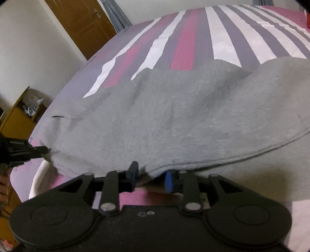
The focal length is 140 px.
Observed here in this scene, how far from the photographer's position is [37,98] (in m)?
1.456

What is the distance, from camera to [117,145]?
201mm

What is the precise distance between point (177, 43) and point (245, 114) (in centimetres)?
34.8

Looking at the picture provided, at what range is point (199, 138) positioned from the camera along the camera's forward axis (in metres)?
0.157

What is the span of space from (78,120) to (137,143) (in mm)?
191

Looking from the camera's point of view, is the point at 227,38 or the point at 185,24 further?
the point at 185,24

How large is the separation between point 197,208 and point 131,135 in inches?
6.43

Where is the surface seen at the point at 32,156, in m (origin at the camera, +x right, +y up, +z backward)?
(-0.246, -0.049, -0.217)

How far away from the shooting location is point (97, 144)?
218 mm

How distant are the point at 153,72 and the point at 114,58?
338mm

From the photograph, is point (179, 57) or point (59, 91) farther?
point (59, 91)

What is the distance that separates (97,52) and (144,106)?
0.794 meters

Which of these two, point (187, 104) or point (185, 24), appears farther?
point (185, 24)

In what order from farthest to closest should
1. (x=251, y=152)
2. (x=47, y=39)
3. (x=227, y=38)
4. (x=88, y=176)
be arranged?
(x=47, y=39), (x=227, y=38), (x=251, y=152), (x=88, y=176)

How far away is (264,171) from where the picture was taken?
0.349 ft

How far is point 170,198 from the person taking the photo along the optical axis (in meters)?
0.139

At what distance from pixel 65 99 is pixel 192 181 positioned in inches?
22.70

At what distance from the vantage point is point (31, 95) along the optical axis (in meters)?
1.461

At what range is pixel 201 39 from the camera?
34.3 centimetres

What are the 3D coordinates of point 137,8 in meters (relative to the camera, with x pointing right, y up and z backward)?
(-0.200, 1.647, -1.383)

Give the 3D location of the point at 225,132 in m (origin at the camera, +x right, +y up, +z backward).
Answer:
(0.081, 0.000, -0.147)

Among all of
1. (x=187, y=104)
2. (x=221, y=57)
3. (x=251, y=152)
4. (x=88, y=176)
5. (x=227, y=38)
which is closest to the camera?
(x=88, y=176)

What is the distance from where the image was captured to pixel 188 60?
11.68 inches
